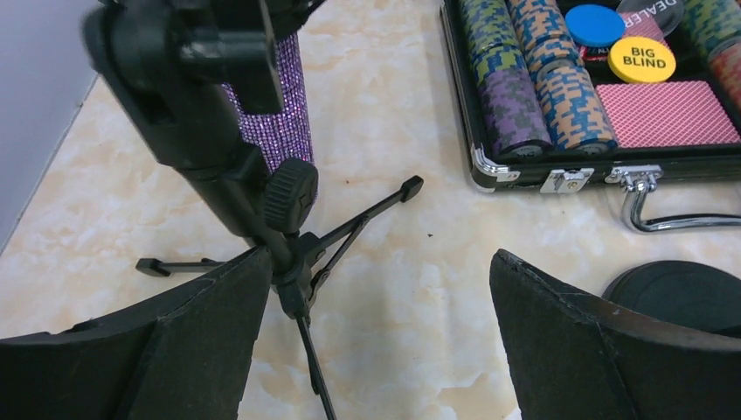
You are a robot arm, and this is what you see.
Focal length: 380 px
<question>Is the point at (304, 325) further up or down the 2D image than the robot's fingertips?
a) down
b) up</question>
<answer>a) down</answer>
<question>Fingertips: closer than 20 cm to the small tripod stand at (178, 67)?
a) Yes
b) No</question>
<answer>a) Yes</answer>
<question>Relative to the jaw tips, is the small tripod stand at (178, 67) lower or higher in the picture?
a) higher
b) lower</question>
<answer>a) higher</answer>
